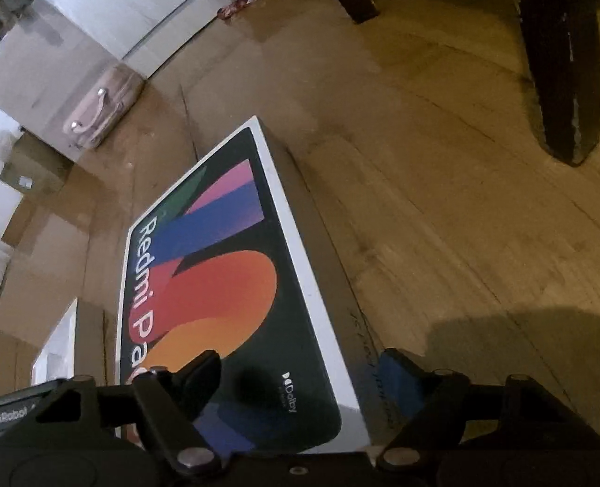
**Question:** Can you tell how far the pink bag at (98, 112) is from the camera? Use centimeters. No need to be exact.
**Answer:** Roughly 87 centimeters.

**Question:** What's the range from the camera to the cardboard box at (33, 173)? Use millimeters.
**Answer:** The camera is 1029 millimeters from the cardboard box at (33, 173).

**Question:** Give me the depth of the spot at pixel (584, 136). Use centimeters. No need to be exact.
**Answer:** The spot at pixel (584, 136) sits about 14 centimeters away.

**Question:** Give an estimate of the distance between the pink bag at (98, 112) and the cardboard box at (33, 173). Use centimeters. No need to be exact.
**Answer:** ~45 centimeters

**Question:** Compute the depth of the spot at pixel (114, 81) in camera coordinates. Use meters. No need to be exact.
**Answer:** 0.89 meters or so.

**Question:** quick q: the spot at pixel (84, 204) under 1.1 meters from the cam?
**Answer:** Yep

